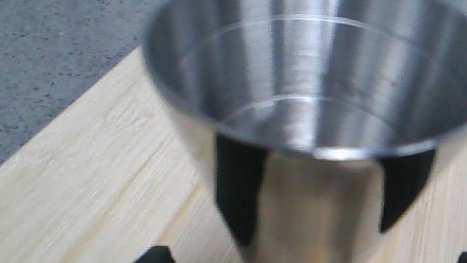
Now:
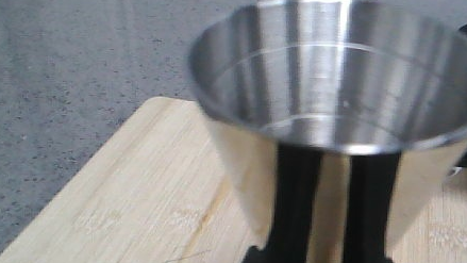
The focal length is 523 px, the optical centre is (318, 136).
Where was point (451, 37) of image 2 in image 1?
moved
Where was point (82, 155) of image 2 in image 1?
[118, 55]
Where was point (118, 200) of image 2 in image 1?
[152, 99]
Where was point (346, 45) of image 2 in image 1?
moved
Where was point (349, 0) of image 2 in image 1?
moved
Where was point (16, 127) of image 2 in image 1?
[53, 22]
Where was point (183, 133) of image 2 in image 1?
hidden
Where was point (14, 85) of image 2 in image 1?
out of view
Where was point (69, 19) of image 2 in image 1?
out of view
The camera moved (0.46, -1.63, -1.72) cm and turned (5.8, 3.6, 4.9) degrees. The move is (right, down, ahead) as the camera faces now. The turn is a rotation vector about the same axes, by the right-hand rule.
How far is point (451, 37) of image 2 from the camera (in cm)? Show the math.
Same point in image 1: it moved, so can't triangulate
Depth by eye ≈ 9.7 cm
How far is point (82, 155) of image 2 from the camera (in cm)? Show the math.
Same point in image 1: (118, 55)
Lens distortion: small
With the camera's turn undone = (118, 55) rotated by (-5.8, -3.6, -4.9) degrees = (77, 126)
Disparity in y = 126 - 155 = -29 px
Pixels from centre = 126 - 136 = -10 px
Depth = (focal length · move down - pixels from centre · move ahead) / disparity = (523 · (-1.63) - (-10) · (-1.72)) / (-29) = (-852.49 - 17.2) / (-29) = -869.69 / (-29) = 30.0 cm
